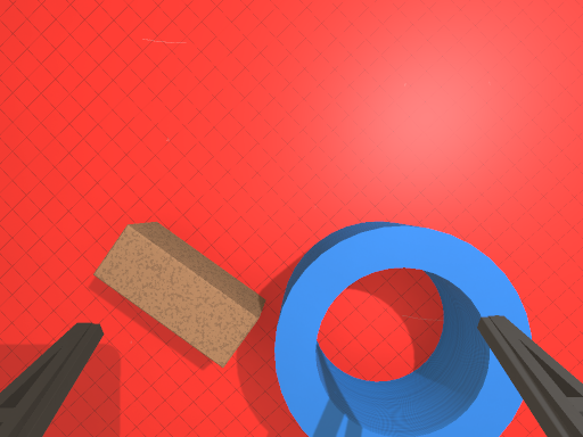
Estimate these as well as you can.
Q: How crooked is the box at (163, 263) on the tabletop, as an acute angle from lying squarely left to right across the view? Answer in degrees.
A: ~36°.
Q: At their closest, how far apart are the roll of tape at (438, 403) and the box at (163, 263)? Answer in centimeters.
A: ~1.0 cm.
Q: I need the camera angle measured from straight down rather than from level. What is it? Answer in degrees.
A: ~3°.
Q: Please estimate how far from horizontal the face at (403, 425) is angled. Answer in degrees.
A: ~90°.
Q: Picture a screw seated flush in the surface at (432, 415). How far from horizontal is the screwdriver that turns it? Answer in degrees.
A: ~0°.
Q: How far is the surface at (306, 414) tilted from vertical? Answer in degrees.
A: ~90°.
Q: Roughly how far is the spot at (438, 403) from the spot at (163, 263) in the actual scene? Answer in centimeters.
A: ~15.0 cm.
